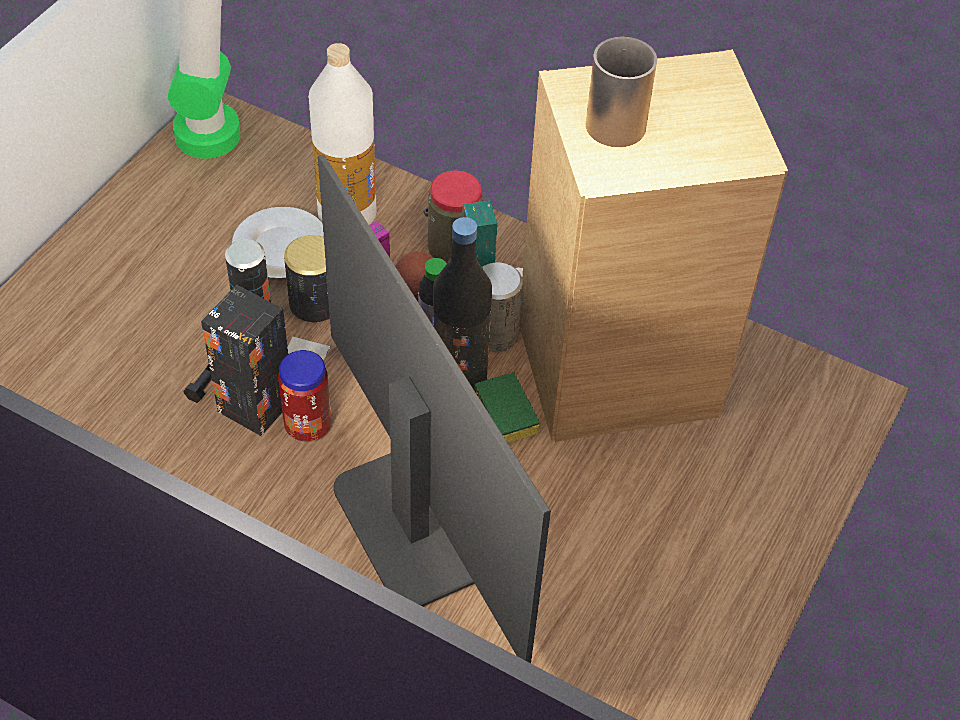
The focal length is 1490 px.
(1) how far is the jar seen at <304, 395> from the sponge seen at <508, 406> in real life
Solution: It's about 0.9 ft.
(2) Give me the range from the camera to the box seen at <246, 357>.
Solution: Its depth is about 6.1 ft.
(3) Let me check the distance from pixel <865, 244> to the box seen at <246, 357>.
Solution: roughly 5.6 ft
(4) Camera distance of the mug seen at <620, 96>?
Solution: About 5.3 ft.
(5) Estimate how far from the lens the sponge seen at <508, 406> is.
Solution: Its depth is about 6.5 ft.
